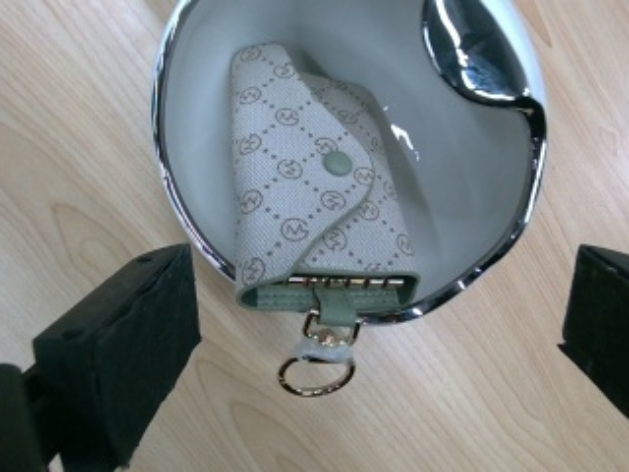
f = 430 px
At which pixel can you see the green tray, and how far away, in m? I can't answer that: there isn't a green tray in the photo.
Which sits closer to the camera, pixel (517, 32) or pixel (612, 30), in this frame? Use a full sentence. Comparing how far pixel (517, 32) and pixel (612, 30) are from the camera, the nearer is pixel (517, 32).
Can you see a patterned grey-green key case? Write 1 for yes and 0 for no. 1
